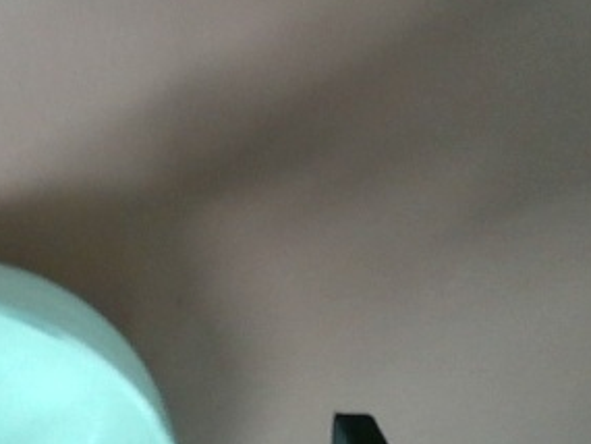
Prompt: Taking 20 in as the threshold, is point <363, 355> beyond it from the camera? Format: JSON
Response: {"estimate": false}

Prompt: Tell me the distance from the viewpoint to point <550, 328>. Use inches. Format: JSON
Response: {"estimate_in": 10.8}

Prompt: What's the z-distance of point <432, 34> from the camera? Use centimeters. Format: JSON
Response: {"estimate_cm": 22.9}

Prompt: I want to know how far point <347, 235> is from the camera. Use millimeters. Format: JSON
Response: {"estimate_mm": 252}

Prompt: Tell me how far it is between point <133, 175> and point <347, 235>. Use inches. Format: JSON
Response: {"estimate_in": 2.7}

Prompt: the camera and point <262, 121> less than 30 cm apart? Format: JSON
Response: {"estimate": true}

